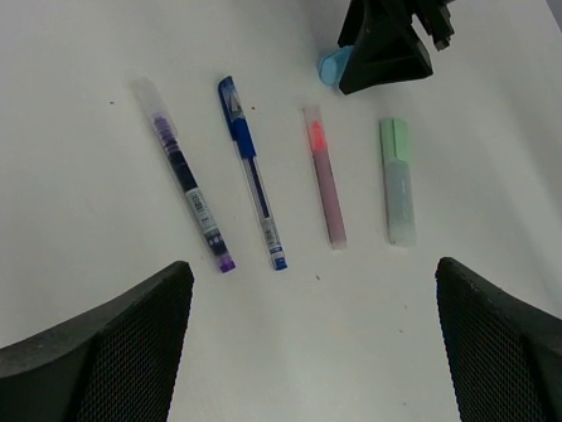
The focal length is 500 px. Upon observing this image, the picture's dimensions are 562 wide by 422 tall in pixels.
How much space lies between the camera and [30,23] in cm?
32.0

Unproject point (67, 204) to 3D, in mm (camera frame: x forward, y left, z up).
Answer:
(295, 124, 4)

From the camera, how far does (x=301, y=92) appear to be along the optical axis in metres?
0.409

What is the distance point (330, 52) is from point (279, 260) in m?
0.208

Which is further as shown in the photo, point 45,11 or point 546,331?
point 45,11

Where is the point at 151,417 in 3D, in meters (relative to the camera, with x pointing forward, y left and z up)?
(0.116, 0.030, -0.048)

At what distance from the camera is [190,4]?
0.385 metres

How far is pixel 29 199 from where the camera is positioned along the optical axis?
28.6cm

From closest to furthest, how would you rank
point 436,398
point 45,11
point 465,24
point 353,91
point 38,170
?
point 38,170
point 45,11
point 436,398
point 353,91
point 465,24

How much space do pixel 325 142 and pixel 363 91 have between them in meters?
0.086

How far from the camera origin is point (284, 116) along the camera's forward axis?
0.392 m

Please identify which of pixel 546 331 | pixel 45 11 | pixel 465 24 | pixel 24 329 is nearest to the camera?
pixel 546 331

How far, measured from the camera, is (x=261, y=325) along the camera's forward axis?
32.6cm

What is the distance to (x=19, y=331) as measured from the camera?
0.263m

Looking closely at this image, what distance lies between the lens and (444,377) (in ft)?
1.257

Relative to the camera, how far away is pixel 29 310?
0.881 ft

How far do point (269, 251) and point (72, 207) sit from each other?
128 mm

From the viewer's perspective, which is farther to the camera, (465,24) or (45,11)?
(465,24)

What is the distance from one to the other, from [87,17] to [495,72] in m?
0.448

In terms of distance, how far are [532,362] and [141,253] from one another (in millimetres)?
259

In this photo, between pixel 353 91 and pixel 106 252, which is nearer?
pixel 106 252

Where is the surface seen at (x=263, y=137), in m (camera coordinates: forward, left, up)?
(0.376, 0.012, 0.055)
